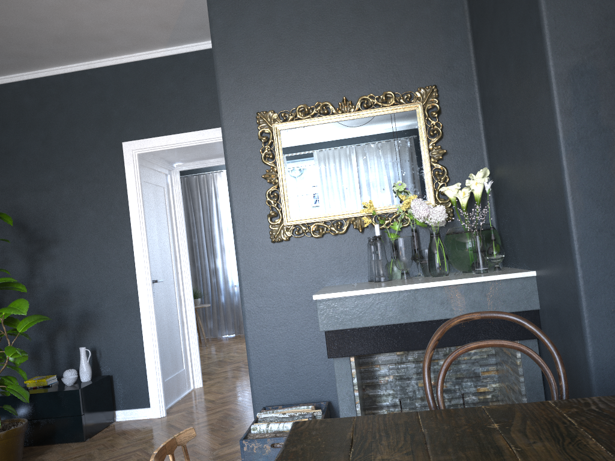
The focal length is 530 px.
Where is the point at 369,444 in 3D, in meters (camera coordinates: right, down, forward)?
(0.14, 0.45, 1.16)

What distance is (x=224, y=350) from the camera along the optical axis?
7402mm

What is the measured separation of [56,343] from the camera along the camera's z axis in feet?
14.7

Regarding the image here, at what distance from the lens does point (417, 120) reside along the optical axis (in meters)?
3.00

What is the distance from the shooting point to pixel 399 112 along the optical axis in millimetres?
3018

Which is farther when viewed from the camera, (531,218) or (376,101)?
(376,101)

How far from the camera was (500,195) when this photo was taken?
2.80m

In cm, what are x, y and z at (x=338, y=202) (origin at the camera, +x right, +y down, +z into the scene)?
(18, -21, 305)

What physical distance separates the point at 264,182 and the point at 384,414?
1.98 m

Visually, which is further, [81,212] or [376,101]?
[81,212]

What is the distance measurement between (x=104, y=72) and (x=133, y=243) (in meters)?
1.46

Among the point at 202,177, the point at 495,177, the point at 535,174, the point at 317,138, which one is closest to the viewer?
the point at 535,174

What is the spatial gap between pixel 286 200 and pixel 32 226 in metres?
2.65

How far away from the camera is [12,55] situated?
13.7ft

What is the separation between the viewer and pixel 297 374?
3081 millimetres

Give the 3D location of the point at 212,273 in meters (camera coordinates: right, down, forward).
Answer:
(-1.61, 0.58, 9.04)

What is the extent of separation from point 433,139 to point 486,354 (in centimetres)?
122

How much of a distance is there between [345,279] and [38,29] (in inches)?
113

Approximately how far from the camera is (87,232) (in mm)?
4469

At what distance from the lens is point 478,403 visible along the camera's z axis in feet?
9.55

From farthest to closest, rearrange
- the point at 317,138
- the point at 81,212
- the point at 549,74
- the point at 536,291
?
the point at 81,212 > the point at 317,138 > the point at 536,291 > the point at 549,74

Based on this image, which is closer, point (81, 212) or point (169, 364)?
point (81, 212)

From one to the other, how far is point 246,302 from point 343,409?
93cm
